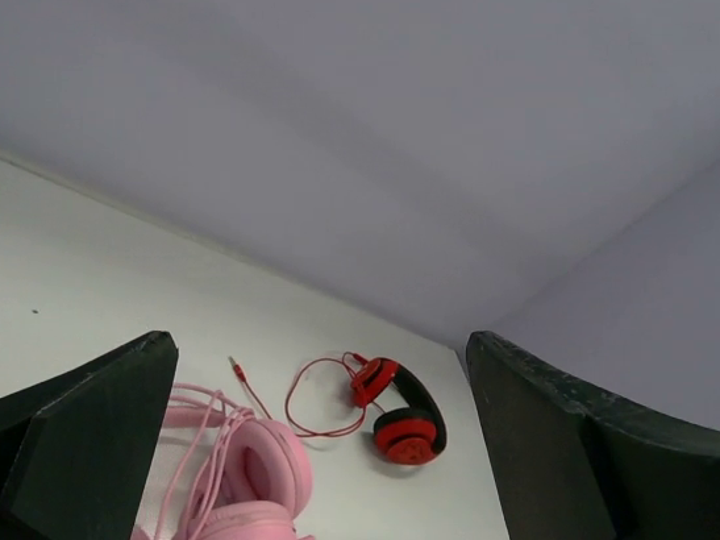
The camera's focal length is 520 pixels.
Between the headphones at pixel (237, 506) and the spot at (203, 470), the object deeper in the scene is the spot at (203, 470).
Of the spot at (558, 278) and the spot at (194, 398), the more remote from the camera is the spot at (558, 278).
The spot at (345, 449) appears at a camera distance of 68 centimetres.
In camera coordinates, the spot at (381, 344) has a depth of 93 centimetres.
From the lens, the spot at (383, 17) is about 61 centimetres away.
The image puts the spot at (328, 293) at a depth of 91 centimetres.
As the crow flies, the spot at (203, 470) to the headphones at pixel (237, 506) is 11 centimetres.
